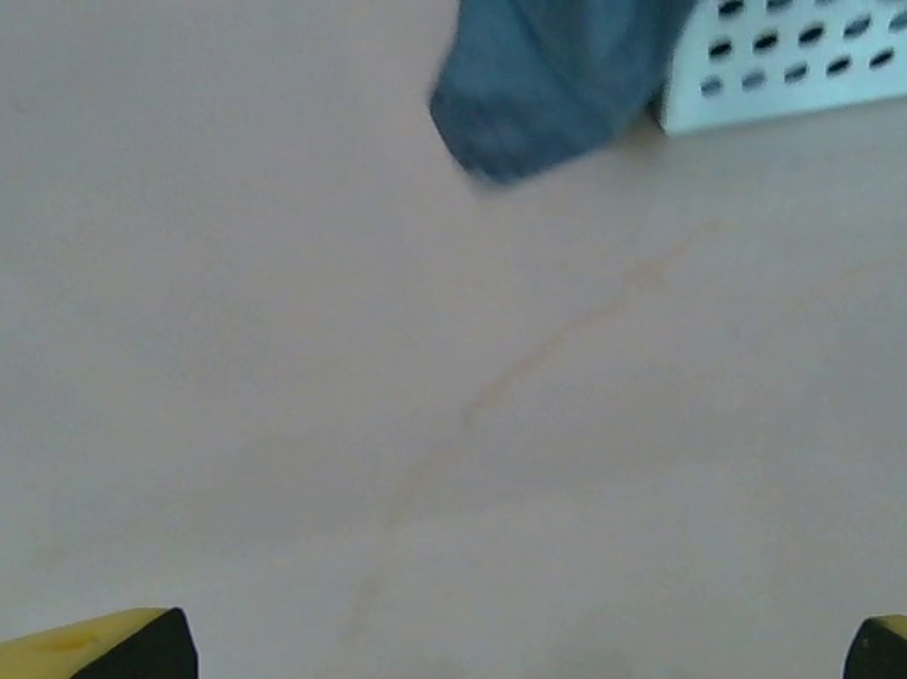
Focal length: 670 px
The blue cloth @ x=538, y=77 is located 199 mm from the end effector's fingertips.
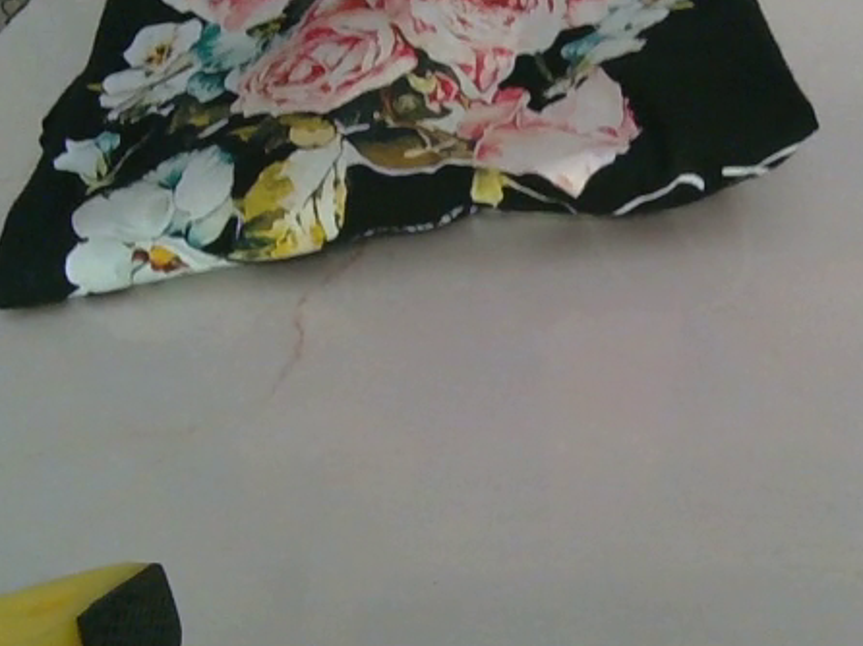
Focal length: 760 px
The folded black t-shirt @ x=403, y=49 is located 193 mm from the end effector's fingertips.
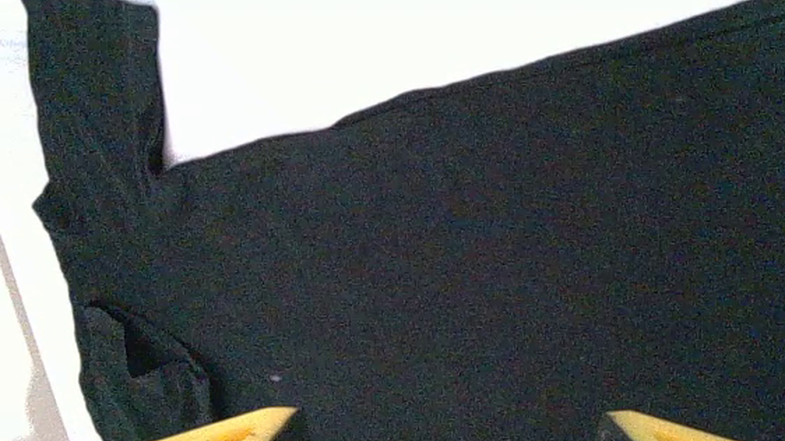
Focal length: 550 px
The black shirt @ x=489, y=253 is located 150 mm from the end effector's fingertips.
